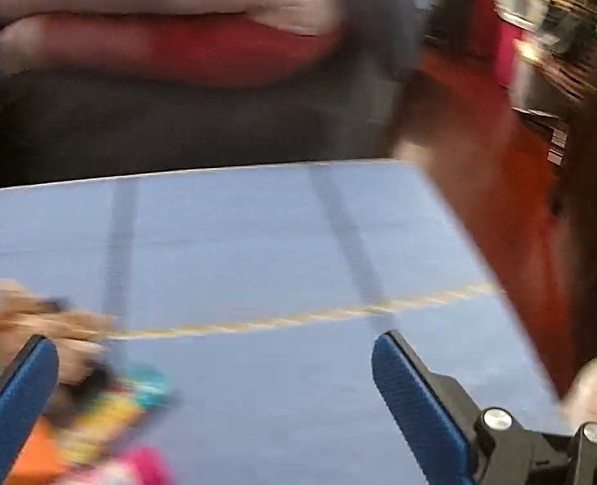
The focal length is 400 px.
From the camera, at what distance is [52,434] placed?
0.16 metres

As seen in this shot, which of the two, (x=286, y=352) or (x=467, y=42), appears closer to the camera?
(x=286, y=352)

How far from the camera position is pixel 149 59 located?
412 mm

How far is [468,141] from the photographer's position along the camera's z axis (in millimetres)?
1488

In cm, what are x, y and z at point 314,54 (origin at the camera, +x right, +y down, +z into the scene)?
(2.3, -19.0, 37.8)

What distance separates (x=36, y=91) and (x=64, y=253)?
1.449 ft

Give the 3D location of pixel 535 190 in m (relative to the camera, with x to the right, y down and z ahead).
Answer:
(0.919, -0.178, 1.326)

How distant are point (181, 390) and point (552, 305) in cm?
110.4

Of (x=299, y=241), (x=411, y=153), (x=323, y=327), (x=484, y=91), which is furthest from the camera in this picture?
(x=484, y=91)

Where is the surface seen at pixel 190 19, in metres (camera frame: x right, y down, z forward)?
(-0.113, -0.254, 0.391)

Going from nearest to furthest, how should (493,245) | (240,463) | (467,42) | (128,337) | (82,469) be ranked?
(82,469), (240,463), (128,337), (493,245), (467,42)

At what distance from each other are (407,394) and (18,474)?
0.503 ft

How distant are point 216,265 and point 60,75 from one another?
447 millimetres

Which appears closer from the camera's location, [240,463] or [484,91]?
[240,463]

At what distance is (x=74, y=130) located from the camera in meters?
0.53

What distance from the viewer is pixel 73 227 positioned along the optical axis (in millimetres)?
269

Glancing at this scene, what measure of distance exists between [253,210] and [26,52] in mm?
482

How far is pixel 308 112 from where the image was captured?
0.42m

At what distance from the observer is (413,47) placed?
40.8 cm

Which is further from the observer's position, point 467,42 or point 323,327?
point 467,42

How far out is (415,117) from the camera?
155.1 centimetres

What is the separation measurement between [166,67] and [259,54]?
0.396 ft

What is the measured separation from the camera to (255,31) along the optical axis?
0.36 metres
